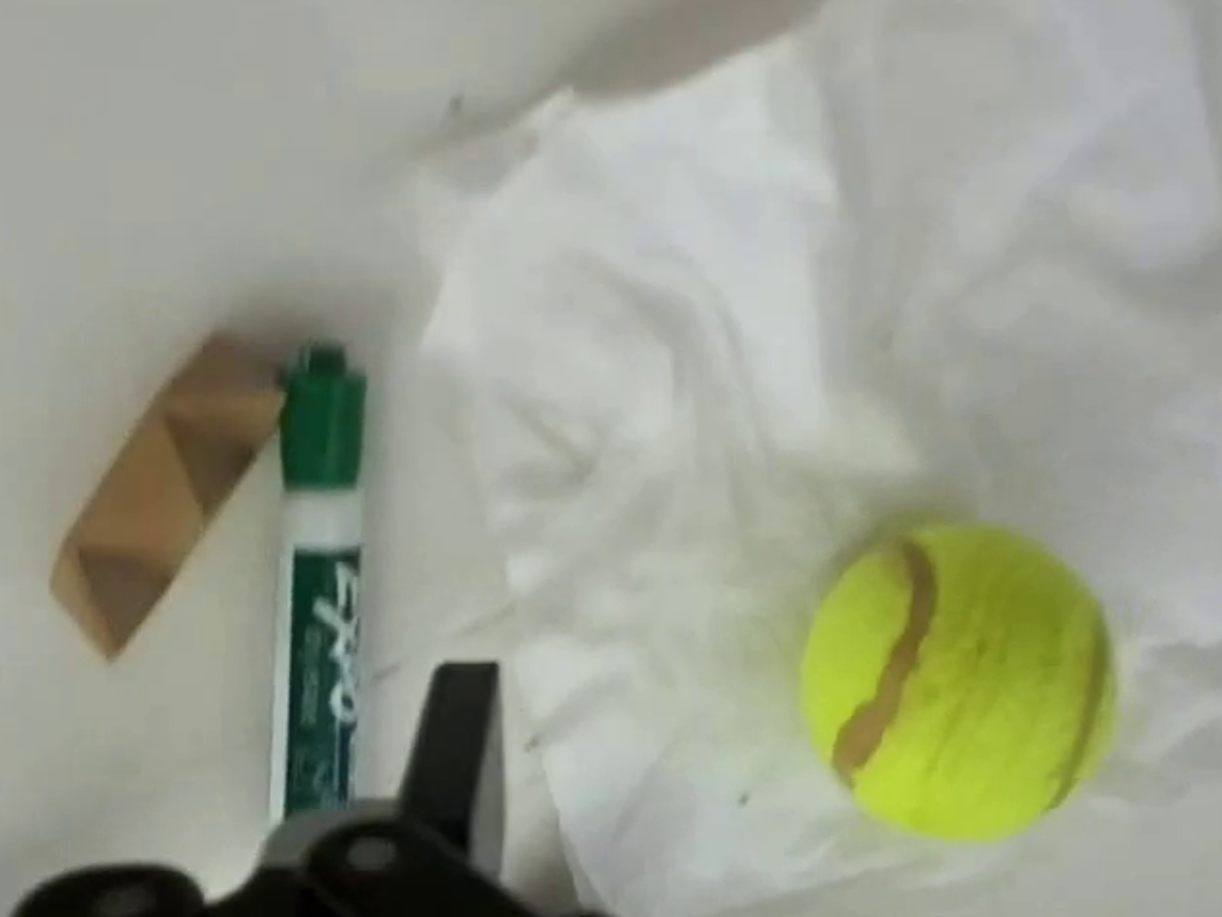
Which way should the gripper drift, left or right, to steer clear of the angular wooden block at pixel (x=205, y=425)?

right

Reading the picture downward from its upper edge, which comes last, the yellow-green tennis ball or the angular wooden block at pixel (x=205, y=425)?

the yellow-green tennis ball

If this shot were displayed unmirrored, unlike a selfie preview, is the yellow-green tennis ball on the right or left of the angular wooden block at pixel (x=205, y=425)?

right

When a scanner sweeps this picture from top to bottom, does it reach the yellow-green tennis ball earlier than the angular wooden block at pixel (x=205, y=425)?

no

